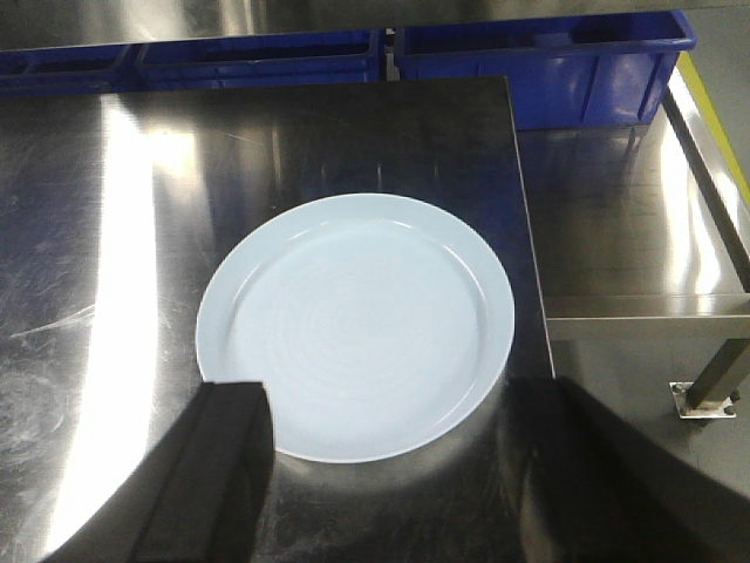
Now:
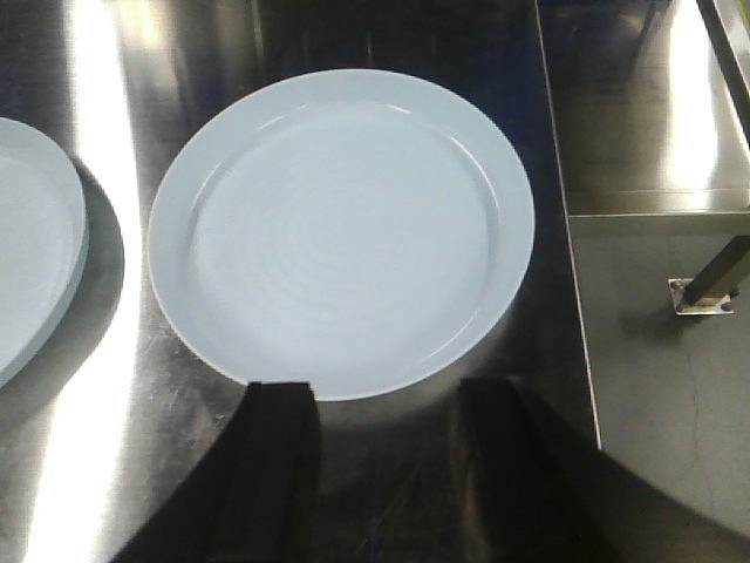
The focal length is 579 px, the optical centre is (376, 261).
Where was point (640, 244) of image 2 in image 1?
[642, 348]
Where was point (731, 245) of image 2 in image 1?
[725, 348]
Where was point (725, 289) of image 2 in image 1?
[725, 391]
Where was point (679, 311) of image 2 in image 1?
[682, 414]
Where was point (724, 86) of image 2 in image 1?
[704, 201]
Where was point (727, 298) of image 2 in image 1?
[728, 401]
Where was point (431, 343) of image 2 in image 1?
[431, 417]
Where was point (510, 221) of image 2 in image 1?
[495, 315]
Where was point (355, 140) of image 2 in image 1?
[368, 249]
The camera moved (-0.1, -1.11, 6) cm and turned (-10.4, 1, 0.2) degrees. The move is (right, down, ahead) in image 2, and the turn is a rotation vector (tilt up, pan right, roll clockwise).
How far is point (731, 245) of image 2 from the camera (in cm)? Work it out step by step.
Same point in image 1: (725, 348)
Lens distortion: small
With the camera's turn undone = (725, 348) rotated by (10.4, -1, -0.2) degrees = (708, 241)
Parallax in x = 708 - 731 = -23 px
Pixels from centre = 708 - 376 = 332 px
Depth = (focal length * move right - pixels from centre * move ahead) / parallax = (579 * (-0.1) - 332 * 6) / (-23) = (-57.9 - 1992) / (-23) = -2049.9 / (-23) = 89.1 cm
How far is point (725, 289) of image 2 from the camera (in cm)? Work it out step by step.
Same point in image 1: (725, 391)
Lens distortion: small
With the camera's turn undone = (725, 391) rotated by (10.4, -1, -0.2) degrees = (704, 282)
Parallax in x = 704 - 725 = -21 px
Pixels from centre = 704 - 376 = 328 px
Depth = (focal length * move right - pixels from centre * move ahead) / parallax = (579 * (-0.1) - 328 * 6) / (-21) = (-57.9 - 1968) / (-21) = -2025.9 / (-21) = 96.5 cm
